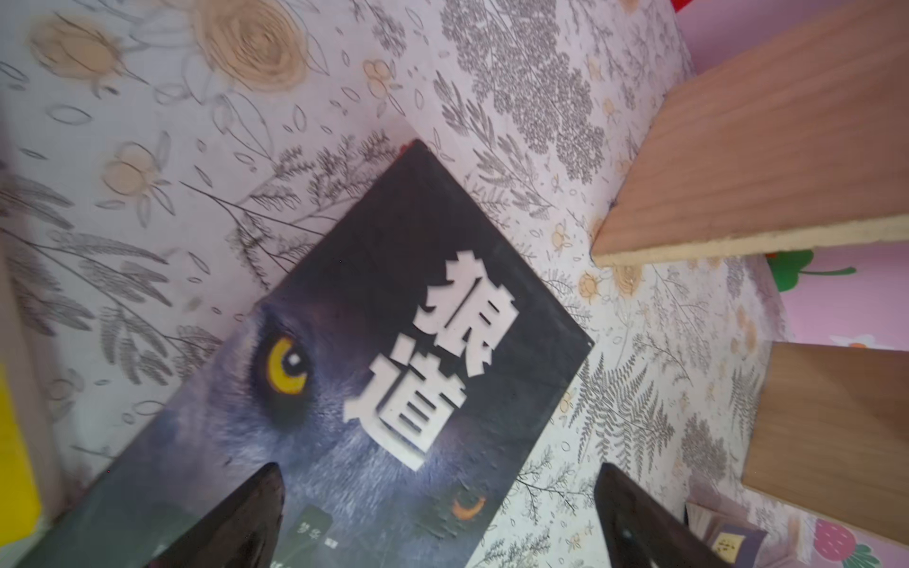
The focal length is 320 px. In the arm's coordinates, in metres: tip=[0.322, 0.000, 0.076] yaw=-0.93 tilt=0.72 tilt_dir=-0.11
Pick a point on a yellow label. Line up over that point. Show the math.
Yellow label: pixel (727, 545)
Going straight down, the gripper lands at: (376, 428)
Gap right in the picture ≈ 0.380 m
Gap up in the picture ≈ -0.180 m
Picture right, in the arm's axes = (cos(yaw), sin(yaw)) = (cos(-0.93), sin(-0.93)) = (0.598, -0.802)
Picture up, in the arm's axes = (-sin(yaw), cos(yaw)) = (0.802, 0.598)
Move = gap right × picture right + gap up × picture up = 0.380 × (0.598, -0.802) + (-0.180) × (0.802, 0.598) = (0.083, -0.412) m
Target = tip + move = (0.322, 0.000) + (0.083, -0.412) = (0.405, -0.412) m
Distance to move = √(0.083² + (-0.412)²) = 0.420 m
Lined up to begin with (within 0.02 m)? 0.420 ≥ 0.02, so no
